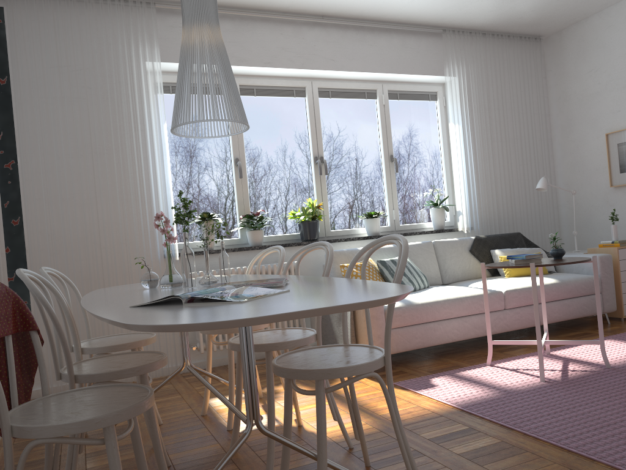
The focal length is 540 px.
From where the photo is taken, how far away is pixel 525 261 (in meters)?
3.33

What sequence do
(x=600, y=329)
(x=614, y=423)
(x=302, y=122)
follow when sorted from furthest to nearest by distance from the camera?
(x=302, y=122) > (x=600, y=329) > (x=614, y=423)

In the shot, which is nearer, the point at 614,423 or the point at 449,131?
the point at 614,423

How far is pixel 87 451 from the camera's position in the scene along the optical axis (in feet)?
8.72

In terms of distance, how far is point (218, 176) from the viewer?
4.69 meters

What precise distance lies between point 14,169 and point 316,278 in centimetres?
279

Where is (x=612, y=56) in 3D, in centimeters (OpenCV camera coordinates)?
(287, -180, 519)

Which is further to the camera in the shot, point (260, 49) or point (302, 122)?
point (302, 122)

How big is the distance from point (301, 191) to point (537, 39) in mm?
3121

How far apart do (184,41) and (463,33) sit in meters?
4.15

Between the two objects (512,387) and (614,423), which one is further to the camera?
(512,387)

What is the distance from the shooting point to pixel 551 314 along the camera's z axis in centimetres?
430

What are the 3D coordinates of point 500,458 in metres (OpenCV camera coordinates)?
(0.75, 0.85, 2.15)

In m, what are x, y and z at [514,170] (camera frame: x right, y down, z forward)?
(2.08, -0.76, 5.59)

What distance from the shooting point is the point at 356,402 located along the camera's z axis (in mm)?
2105

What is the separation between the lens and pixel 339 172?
5160 mm

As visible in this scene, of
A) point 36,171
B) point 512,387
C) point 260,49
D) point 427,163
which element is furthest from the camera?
point 427,163

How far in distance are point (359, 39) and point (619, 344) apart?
3.33 m

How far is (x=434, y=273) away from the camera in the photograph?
4.75 m

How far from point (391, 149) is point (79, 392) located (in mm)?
4185

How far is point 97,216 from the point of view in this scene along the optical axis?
3.98 meters

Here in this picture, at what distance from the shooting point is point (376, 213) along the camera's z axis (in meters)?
5.00

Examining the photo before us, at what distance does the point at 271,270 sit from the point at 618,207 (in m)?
3.46
